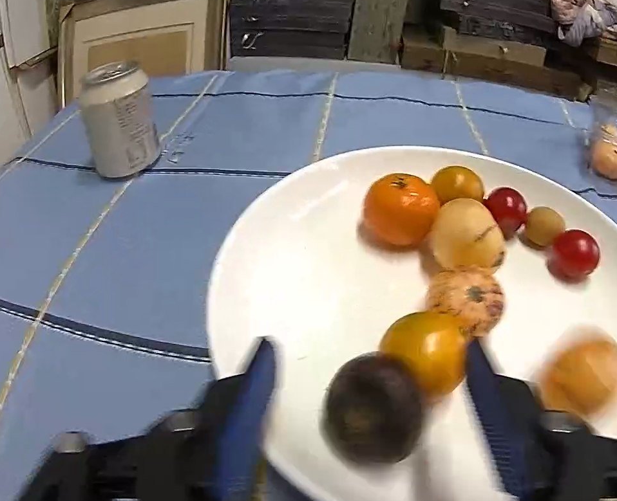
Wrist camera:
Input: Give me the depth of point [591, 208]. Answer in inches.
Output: 9
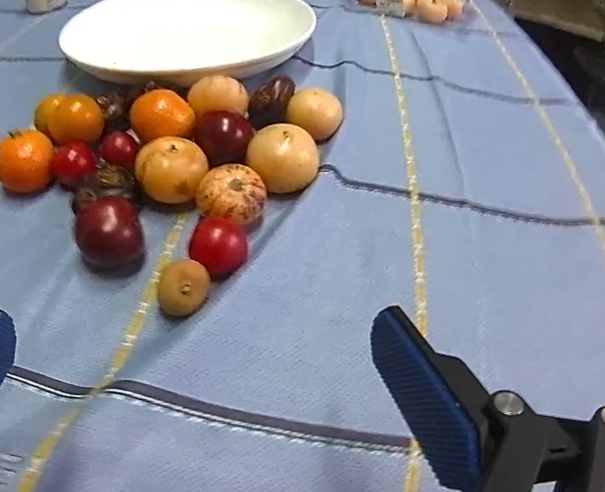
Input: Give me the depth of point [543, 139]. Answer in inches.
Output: 14
